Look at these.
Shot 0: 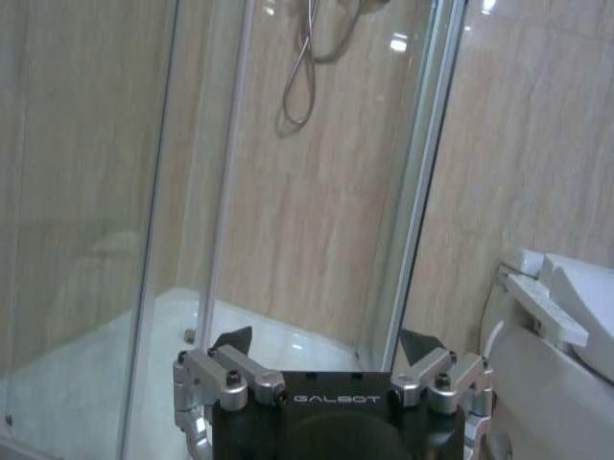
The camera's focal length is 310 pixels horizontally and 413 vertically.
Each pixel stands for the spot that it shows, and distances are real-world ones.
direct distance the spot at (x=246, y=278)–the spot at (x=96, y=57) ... 84.1cm.
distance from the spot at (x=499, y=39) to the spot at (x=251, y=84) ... 86.9cm.
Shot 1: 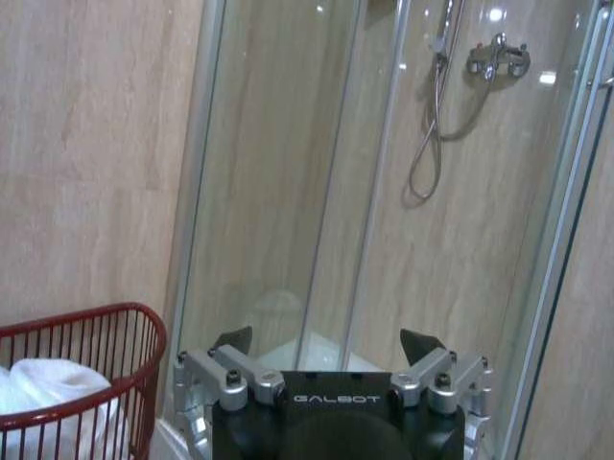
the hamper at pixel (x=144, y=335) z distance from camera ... 74.0cm.
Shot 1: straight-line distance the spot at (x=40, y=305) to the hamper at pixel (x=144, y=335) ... 21.7cm.
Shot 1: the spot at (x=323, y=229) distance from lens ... 60.7cm.
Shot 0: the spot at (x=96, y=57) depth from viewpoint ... 44.4cm.
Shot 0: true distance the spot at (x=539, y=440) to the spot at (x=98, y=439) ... 92.8cm.
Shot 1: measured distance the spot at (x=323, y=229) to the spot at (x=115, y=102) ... 43.5cm.
